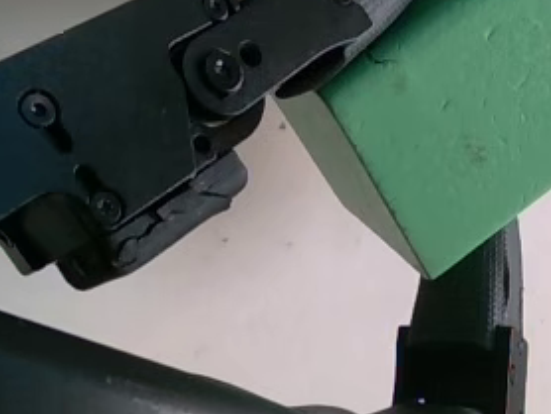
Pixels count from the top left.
How far from the camera would you say the point at (x=193, y=333) is in mm? Just the number.
Answer:
353
Camera-to-point at (x=393, y=290) range in mm? Just the number.
Answer:
385
Guess how far the point at (x=266, y=228) is from the lens. I need it in mm. Just the number.
Answer:
341
Give me the range from the camera to the point at (x=272, y=329). I need it in mm. Just the number.
Answer:
369
